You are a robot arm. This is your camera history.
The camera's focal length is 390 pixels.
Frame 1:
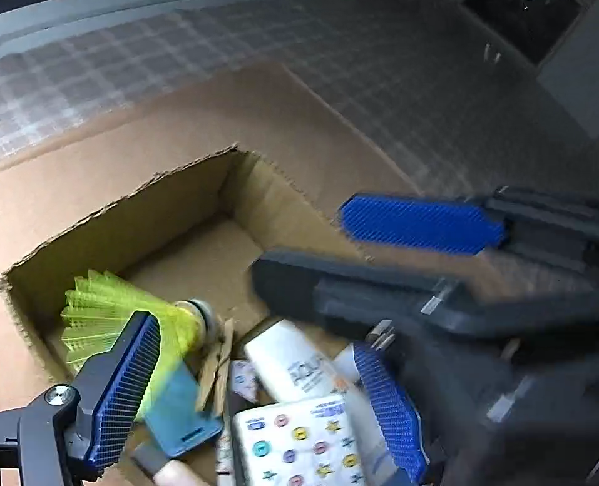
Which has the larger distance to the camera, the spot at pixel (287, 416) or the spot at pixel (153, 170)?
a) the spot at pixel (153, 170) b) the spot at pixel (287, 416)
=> a) the spot at pixel (153, 170)
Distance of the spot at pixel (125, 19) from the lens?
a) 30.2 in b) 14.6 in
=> b) 14.6 in
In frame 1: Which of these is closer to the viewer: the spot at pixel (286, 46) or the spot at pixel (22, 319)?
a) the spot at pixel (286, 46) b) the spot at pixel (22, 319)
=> b) the spot at pixel (22, 319)
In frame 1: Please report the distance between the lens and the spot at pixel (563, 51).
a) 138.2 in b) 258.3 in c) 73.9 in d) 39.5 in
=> d) 39.5 in
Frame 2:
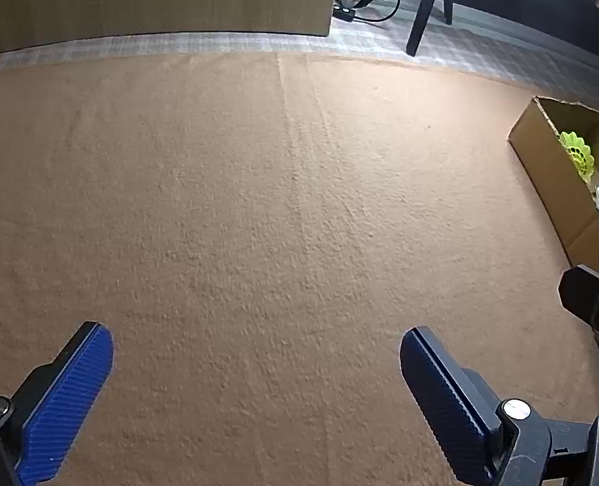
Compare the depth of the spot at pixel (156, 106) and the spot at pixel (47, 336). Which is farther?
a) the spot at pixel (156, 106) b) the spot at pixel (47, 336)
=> a) the spot at pixel (156, 106)
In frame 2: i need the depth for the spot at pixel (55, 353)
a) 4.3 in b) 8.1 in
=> b) 8.1 in
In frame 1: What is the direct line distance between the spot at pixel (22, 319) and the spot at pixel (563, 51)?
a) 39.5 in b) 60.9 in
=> b) 60.9 in
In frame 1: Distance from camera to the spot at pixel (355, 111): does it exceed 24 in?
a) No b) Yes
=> a) No
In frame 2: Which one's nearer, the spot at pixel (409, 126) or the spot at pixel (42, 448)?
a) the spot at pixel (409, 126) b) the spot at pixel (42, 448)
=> b) the spot at pixel (42, 448)
